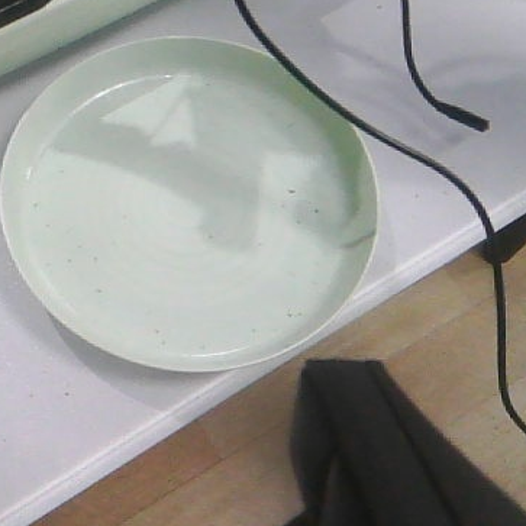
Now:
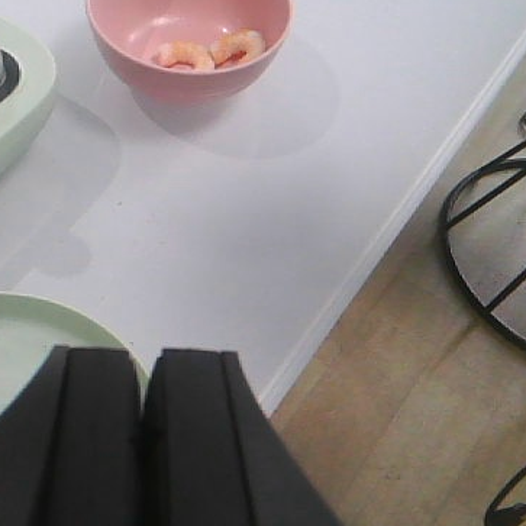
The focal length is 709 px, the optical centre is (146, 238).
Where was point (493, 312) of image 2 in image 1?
out of view
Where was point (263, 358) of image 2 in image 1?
[482, 191]
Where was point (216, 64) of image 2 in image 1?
out of view
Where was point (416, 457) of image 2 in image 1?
out of view
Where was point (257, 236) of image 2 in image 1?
[513, 79]
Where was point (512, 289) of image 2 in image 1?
out of view
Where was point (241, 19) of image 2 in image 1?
out of view
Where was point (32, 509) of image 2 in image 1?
on the gripper
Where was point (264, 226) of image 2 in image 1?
[524, 71]
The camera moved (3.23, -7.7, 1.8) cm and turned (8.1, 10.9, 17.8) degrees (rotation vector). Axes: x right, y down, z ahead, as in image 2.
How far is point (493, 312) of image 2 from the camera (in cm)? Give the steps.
Match in image 1: out of view, so can't triangulate
Depth ≈ 134.8 cm
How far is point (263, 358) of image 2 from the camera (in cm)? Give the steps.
Match in image 1: (482, 191)
Lens distortion: small
Without the rotation = (482, 191) rotated by (-8.1, -10.9, -17.8) degrees = (316, 216)
Disparity in y = 216 - 358 = -142 px
Pixels from centre = 216 - 238 = -22 px
Depth = (focal length · move down - pixels from centre · move ahead) / disparity = (709 · (-7.7) - (-22) · 1.8) / (-142) = (-5459.3 - (-39.6)) / (-142) = -5419.7 / (-142) = 38.2 cm
